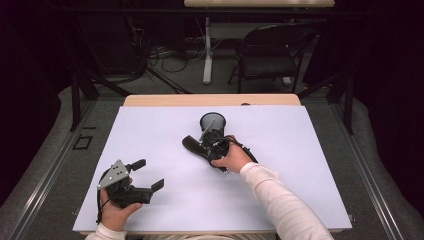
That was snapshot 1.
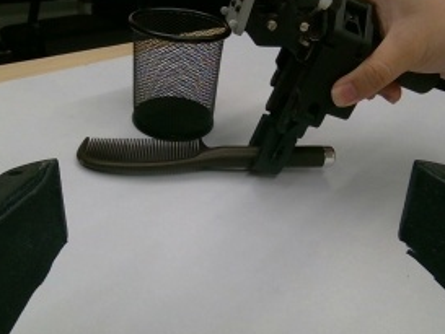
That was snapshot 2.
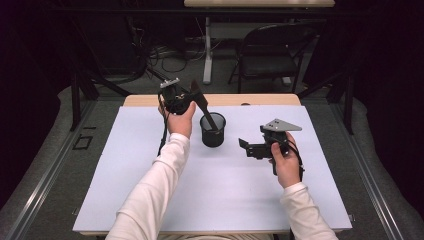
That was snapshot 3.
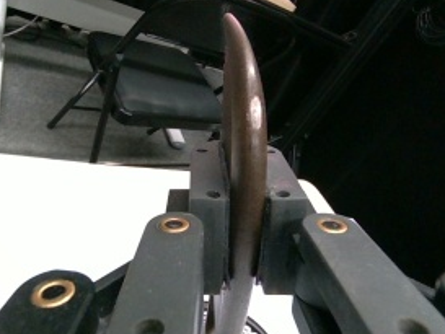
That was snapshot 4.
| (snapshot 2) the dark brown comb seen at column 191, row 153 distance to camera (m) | 0.308 |
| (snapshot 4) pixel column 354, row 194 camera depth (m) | 1.340 |
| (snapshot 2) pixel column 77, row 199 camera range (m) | 0.258 |
